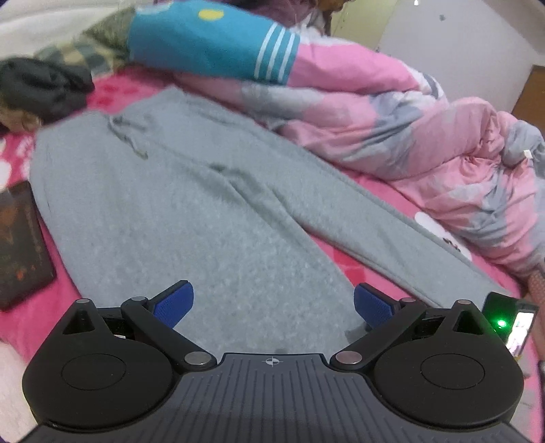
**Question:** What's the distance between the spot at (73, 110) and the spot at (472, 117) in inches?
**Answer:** 35.8

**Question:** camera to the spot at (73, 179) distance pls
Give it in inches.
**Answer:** 9.0

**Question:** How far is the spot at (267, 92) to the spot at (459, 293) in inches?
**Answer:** 21.5

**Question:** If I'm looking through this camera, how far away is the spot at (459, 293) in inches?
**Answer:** 14.1

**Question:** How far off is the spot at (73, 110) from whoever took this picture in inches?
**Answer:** 13.8

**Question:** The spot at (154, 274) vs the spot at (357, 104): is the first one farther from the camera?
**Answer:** no

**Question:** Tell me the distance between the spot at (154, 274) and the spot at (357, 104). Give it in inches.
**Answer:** 20.3

